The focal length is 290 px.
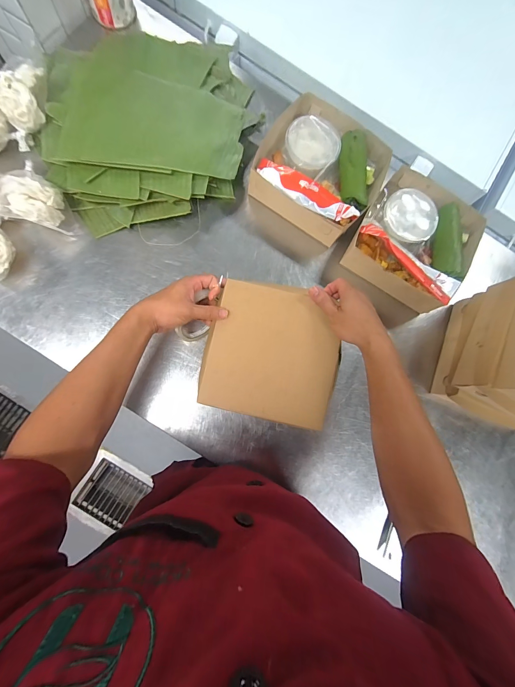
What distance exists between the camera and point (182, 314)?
420mm

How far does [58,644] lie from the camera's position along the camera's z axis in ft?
0.507

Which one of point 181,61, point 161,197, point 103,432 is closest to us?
point 103,432

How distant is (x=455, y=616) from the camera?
0.804 feet

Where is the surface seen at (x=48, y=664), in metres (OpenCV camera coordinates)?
(-0.106, 0.162, 0.147)

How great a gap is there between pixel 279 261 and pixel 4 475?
495mm

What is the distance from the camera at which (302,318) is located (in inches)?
18.21

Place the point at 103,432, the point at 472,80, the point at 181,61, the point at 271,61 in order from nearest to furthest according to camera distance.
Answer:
the point at 103,432 < the point at 181,61 < the point at 271,61 < the point at 472,80

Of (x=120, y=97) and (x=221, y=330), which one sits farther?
(x=120, y=97)

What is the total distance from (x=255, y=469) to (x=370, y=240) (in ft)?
1.541

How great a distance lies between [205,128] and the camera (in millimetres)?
517

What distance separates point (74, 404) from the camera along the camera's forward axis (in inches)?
13.49

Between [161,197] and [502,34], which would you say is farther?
[502,34]

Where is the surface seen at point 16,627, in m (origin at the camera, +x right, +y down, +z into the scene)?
(-0.129, 0.152, 0.156)

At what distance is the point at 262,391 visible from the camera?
44.9cm

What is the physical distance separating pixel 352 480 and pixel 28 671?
479 mm

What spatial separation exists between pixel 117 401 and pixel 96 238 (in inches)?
12.48

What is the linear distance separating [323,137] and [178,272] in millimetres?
375

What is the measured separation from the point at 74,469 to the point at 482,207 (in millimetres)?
986

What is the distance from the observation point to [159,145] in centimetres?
50.4

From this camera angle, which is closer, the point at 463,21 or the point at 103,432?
the point at 103,432

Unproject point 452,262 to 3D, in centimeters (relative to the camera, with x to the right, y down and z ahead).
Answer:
(35.2, -14.6, 52.5)

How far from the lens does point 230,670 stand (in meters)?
0.150
